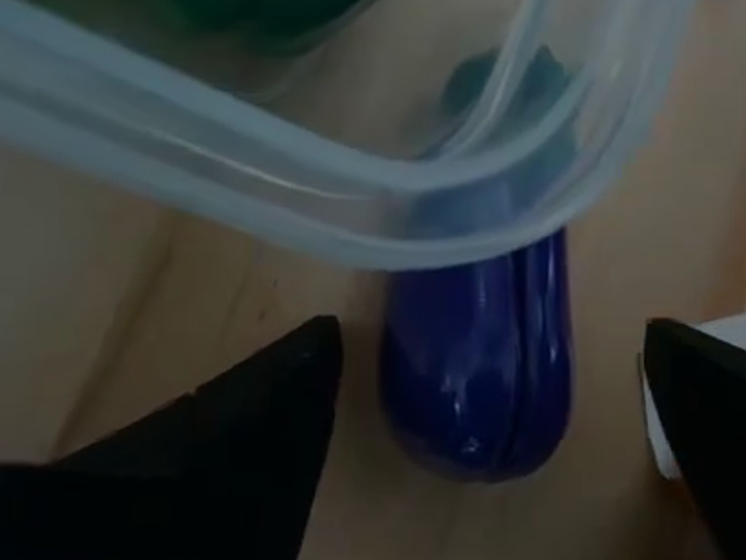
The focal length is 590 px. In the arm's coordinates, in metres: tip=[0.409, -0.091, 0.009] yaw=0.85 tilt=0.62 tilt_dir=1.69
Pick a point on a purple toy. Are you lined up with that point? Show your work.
Purple toy: at (481, 370)
Going straight down, the gripper lands at: (494, 351)
Error right in the picture ≈ -0.010 m
Error up in the picture ≈ -0.001 m
Picture right, in the arm's axes = (cos(yaw), sin(yaw)) = (cos(0.85), sin(0.85)) = (0.660, 0.751)
Picture up, in the arm's axes = (-sin(yaw), cos(yaw)) = (-0.751, 0.660)
Move = error right × picture right + error up × picture up = -0.010 × (0.660, 0.751) + (-0.001) × (-0.751, 0.660) = (-0.006, -0.008) m
New position = tip + move = (0.409, -0.091) + (-0.006, -0.008) = (0.403, -0.099) m
Distance to move = √((-0.006)² + (-0.008)²) = 0.010 m
Lined up (within 0.02 m)? 0.010 < 0.02, so yes
